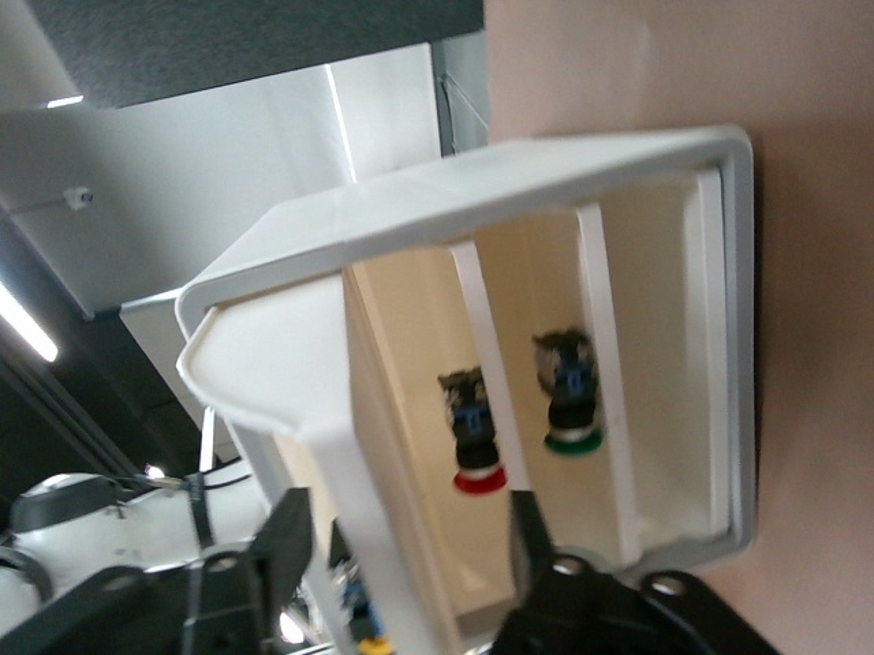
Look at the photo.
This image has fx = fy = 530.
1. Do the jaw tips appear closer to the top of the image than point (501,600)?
yes
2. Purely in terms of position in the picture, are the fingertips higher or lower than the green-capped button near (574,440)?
lower
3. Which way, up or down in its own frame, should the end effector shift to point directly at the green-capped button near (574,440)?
down
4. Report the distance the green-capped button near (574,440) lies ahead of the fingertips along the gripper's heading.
7.0 inches
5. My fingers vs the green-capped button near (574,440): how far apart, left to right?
right 3.8 inches
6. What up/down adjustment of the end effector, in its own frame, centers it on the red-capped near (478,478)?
down 1.9 inches
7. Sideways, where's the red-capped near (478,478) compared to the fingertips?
right 1.4 inches
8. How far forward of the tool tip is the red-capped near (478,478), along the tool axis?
7.1 inches
